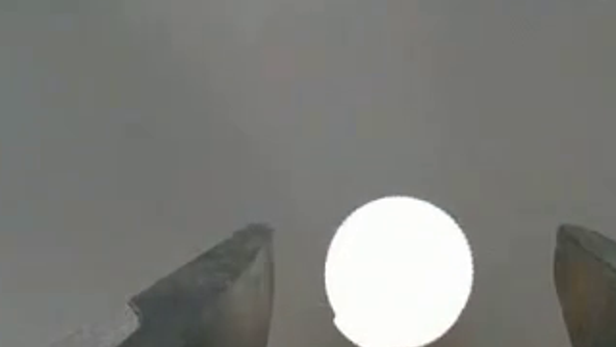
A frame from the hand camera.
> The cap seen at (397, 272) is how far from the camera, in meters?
0.114 meters.
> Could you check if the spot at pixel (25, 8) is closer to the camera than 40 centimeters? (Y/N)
Y.
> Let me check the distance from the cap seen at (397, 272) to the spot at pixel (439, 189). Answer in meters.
0.071 meters.
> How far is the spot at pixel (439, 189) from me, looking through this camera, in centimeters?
18.0 centimeters.
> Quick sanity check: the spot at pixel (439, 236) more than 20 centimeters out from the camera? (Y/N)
N.
